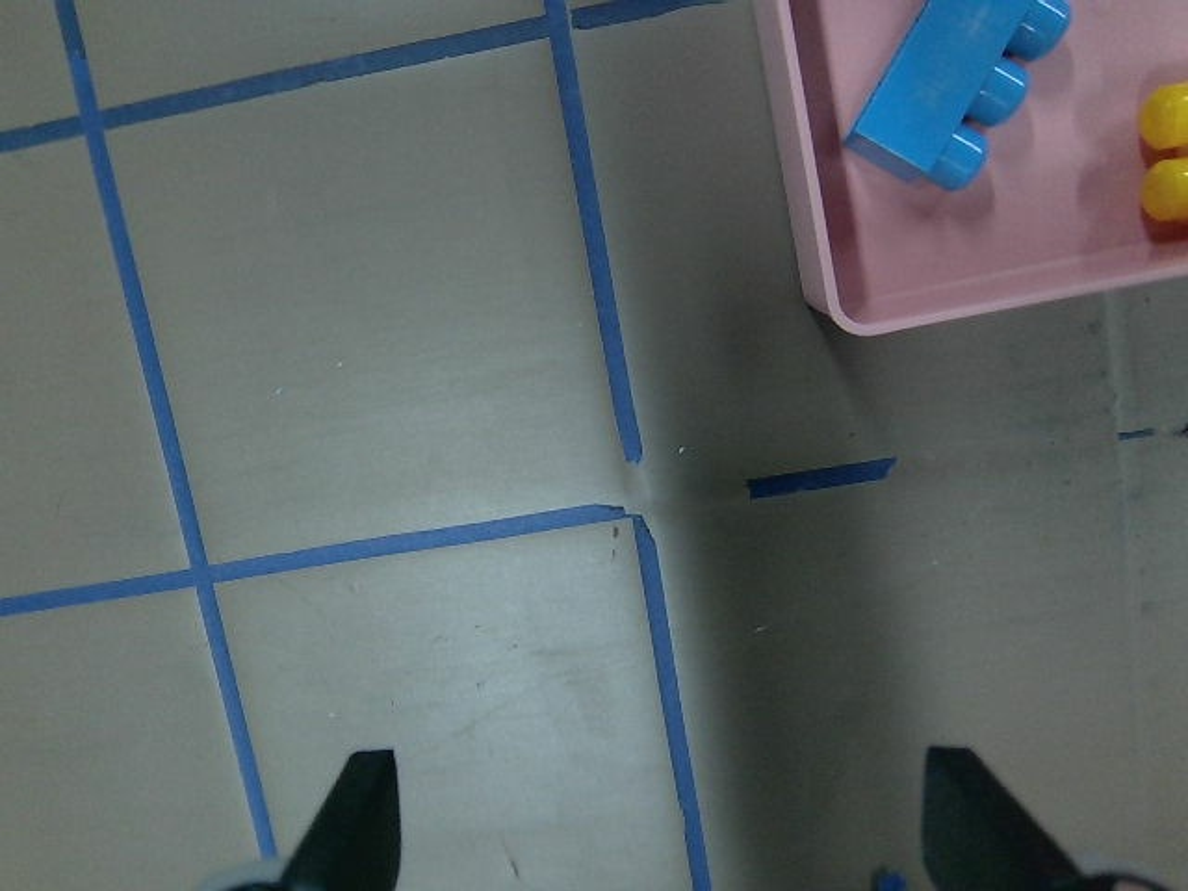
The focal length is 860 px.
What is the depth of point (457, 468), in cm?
44.7
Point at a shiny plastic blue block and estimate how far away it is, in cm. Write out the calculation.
Position in the image: (951, 75)
Edge pixels: (904, 42), (1014, 109)
Size in pixels = sqrt((1014 - 904)**2 + (109 - 42)**2) = 129 px
Physical size ~ 5.7 cm
Distance = focal length * physical size / size in pixels = 860 * 5.7 / 129 = 38.0 cm
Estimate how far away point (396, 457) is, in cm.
44.8
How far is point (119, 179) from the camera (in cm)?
43.5
